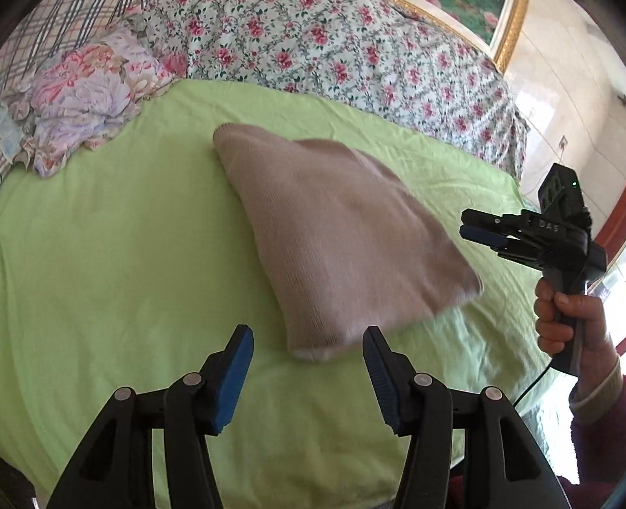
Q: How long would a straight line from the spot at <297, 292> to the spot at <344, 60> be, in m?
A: 0.621 metres
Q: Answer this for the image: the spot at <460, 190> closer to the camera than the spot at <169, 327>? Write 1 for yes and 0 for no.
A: 0
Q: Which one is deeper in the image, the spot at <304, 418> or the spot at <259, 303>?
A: The spot at <259, 303>
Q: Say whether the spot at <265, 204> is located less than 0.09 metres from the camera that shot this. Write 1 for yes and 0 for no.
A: 0
